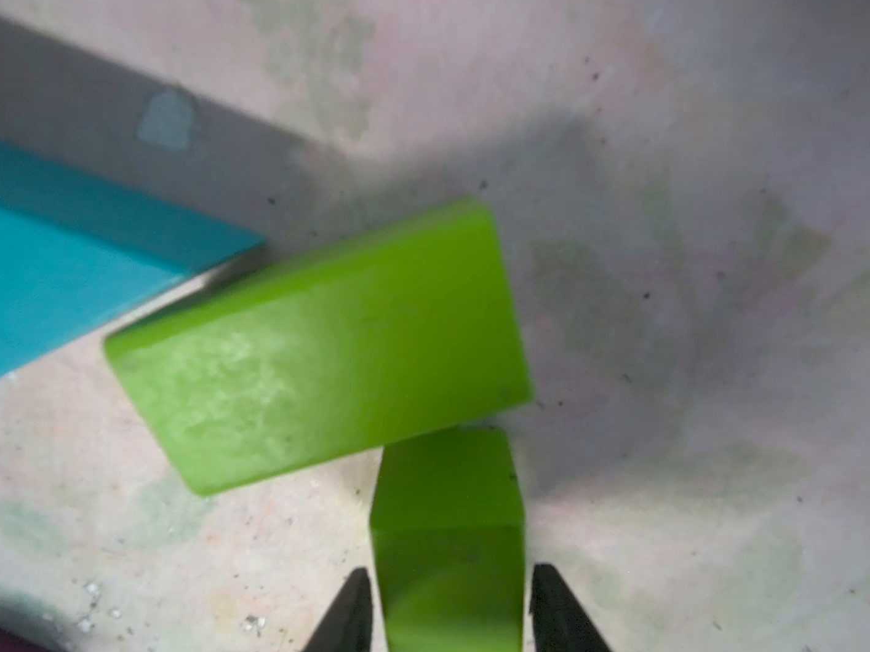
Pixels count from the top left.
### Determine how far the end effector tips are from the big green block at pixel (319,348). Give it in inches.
Around 2.5 in

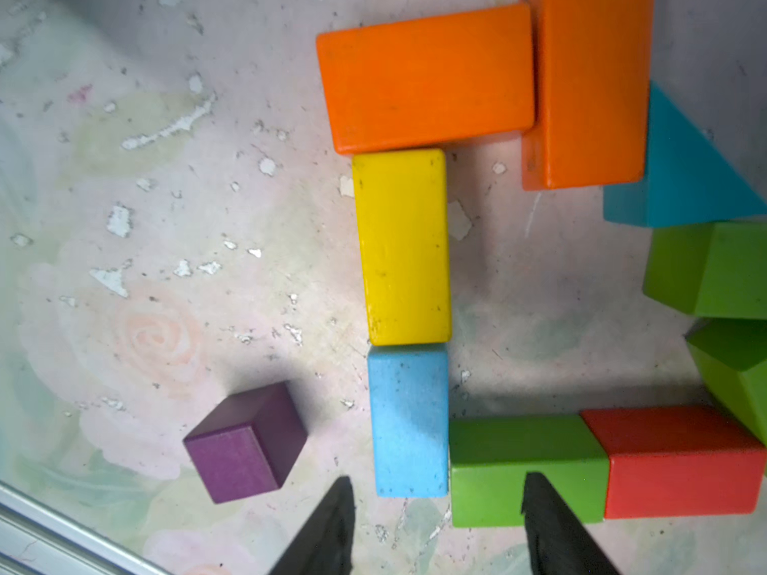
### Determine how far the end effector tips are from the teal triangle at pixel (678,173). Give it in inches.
Around 4.4 in

